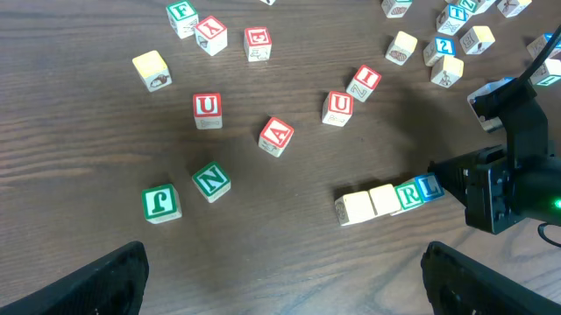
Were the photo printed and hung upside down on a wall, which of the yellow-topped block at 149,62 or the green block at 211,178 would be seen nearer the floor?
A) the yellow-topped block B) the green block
A) the yellow-topped block

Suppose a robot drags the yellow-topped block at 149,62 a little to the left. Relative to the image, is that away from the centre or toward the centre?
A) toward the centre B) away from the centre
B) away from the centre

